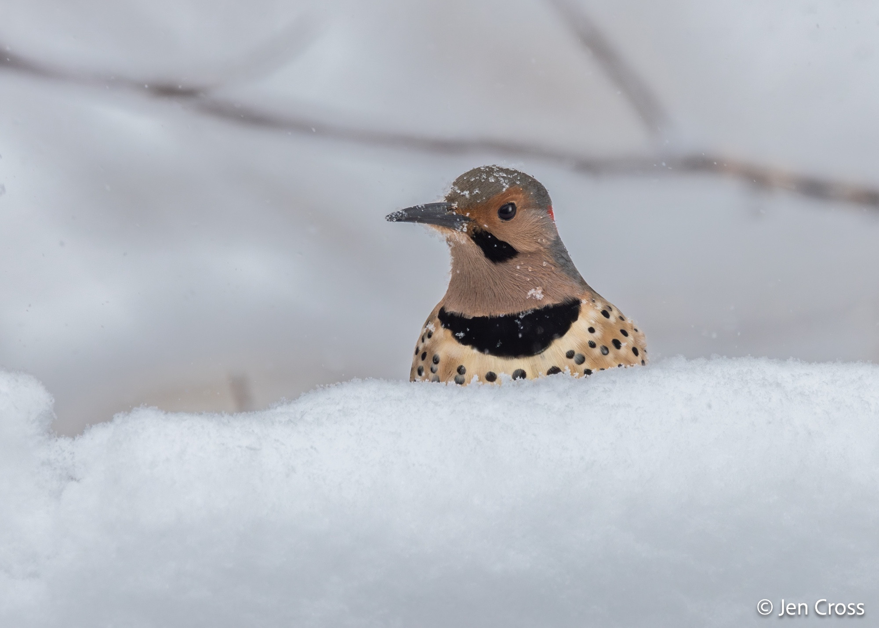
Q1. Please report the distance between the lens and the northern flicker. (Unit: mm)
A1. Around 423mm.

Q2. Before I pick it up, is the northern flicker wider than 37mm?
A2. Yes.

